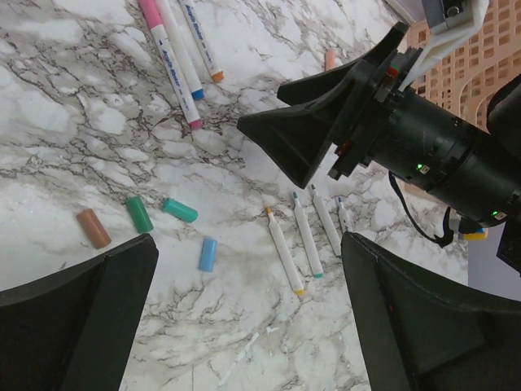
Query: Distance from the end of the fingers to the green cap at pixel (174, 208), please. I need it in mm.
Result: 149 millimeters.
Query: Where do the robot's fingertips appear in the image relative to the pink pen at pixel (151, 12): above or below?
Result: Below.
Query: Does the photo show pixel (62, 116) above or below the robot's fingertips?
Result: Above.
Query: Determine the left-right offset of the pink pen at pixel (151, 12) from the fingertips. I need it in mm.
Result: 88 millimeters left.
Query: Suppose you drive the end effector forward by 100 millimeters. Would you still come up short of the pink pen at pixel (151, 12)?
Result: Yes.
